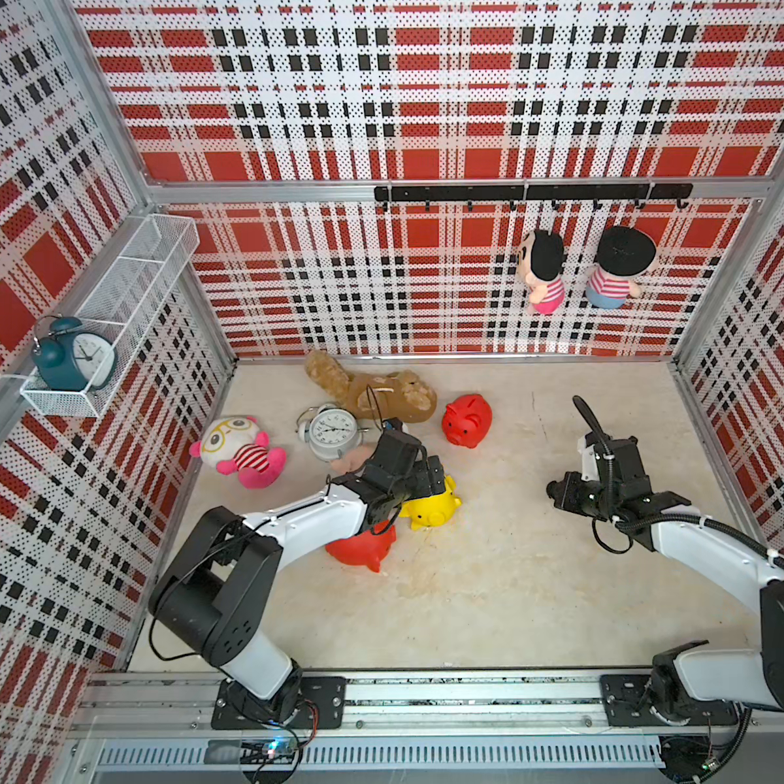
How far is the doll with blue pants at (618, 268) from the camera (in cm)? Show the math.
Physical size ≈ 16.5 cm
Endpoints: (604, 307), (633, 228)
Size in pixels = sqrt((633 - 604)^2 + (307 - 228)^2) = 84 px
Focal length ≈ 480 px
Distance = focal length * physical size / size in pixels = 480 * 16.5 / 84 = 94.3 cm
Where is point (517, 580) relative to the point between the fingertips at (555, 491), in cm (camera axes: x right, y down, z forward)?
-7.8, 15.7, -3.3
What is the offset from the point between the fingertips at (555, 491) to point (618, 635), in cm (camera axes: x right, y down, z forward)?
8.6, 23.1, -8.8
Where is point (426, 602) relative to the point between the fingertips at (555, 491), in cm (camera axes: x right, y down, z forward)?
-24.5, 18.9, -5.2
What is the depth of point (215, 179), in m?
0.911
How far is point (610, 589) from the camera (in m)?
0.864
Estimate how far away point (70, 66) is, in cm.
74.3
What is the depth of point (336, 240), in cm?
102.5
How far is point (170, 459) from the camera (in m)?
1.025
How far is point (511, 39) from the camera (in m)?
0.744
